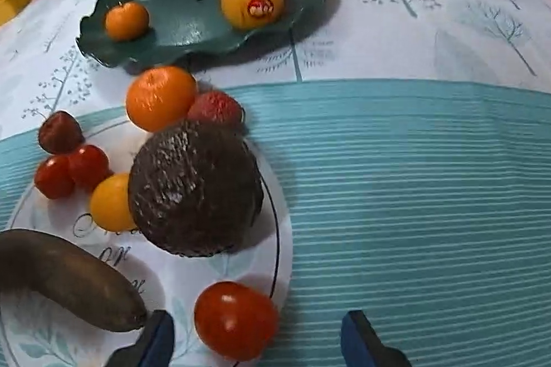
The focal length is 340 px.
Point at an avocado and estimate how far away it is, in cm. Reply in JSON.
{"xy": [195, 190], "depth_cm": 12.7}
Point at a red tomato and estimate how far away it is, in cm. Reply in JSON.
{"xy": [236, 319], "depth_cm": 12.9}
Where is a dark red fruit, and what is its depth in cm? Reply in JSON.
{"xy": [60, 132], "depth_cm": 19.7}
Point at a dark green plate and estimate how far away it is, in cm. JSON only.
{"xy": [189, 10], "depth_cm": 26.3}
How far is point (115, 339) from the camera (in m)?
0.157
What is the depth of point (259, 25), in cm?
22.7
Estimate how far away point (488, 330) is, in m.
0.133
